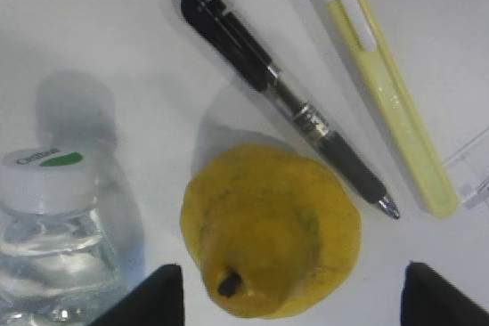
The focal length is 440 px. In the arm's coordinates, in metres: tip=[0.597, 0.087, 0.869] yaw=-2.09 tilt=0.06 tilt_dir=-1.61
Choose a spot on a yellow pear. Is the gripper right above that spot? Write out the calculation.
Yellow pear: at (268, 231)
Spot straight below the gripper: (291, 267)
Gap right in the picture ≈ -0.006 m
Gap up in the picture ≈ 0.009 m
Picture right, in the arm's axes = (cos(yaw), sin(yaw)) = (cos(-2.09), sin(-2.09)) = (-0.496, -0.868)
Picture up, in the arm's axes = (-sin(yaw), cos(yaw)) = (0.868, -0.496)
Move = gap right × picture right + gap up × picture up = -0.006 × (-0.496, -0.868) + 0.009 × (0.868, -0.496) = (0.011, 0.001) m
New position = tip + move = (0.597, 0.087) + (0.011, 0.001) = (0.608, 0.088) m
Length of the move = √(0.011² + 0.001²) = 0.011 m
Lined up (within 0.02 m)? 0.011 < 0.02, so yes
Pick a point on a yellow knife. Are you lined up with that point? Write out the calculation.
Yellow knife: at (392, 105)
Spot straight below the gripper: (291, 267)
Gap right in the picture ≈ 0.048 m
Gap up in the picture ≈ 0.037 m
Picture right, in the arm's axes = (cos(yaw), sin(yaw)) = (cos(-2.09), sin(-2.09)) = (-0.496, -0.868)
Picture up, in the arm's axes = (-sin(yaw), cos(yaw)) = (0.868, -0.496)
Move = gap right × picture right + gap up × picture up = 0.048 × (-0.496, -0.868) + 0.037 × (0.868, -0.496) = (0.008, -0.060) m
New position = tip + move = (0.597, 0.087) + (0.008, -0.060) = (0.605, 0.027) m
Length of the move = √(0.008² + (-0.060)²) = 0.061 m
Lined up (within 0.02 m)? 0.061 ≥ 0.02, so no
